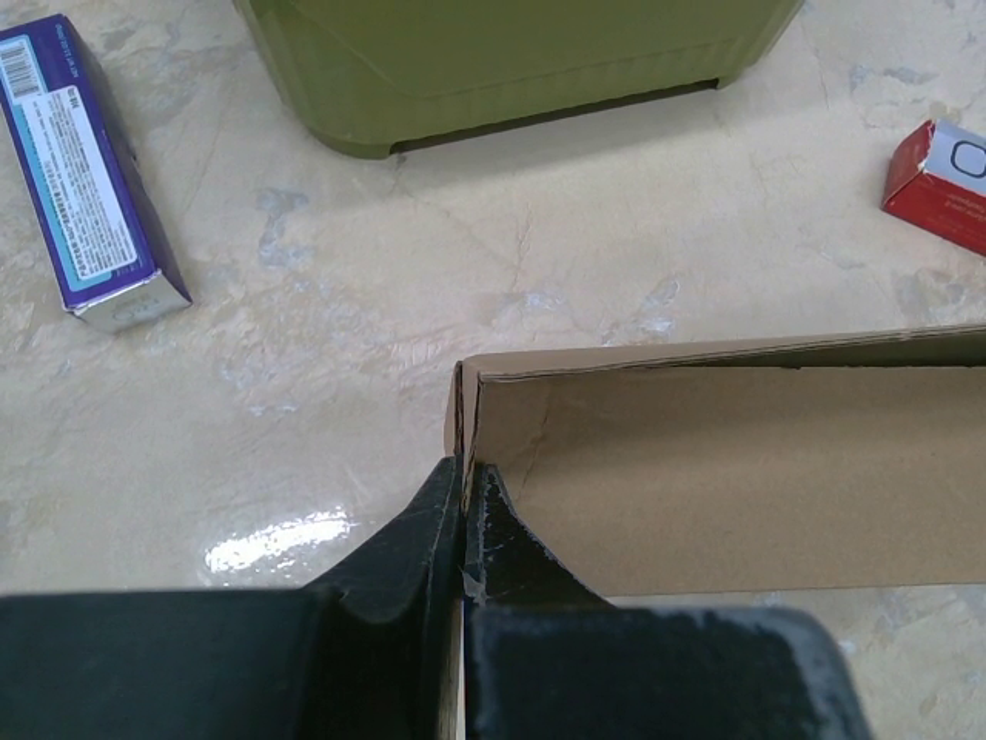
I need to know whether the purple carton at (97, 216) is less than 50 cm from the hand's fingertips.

Yes.

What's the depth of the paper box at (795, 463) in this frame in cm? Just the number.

16.4

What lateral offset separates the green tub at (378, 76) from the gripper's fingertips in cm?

left 5.4

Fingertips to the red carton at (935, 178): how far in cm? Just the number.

38.2

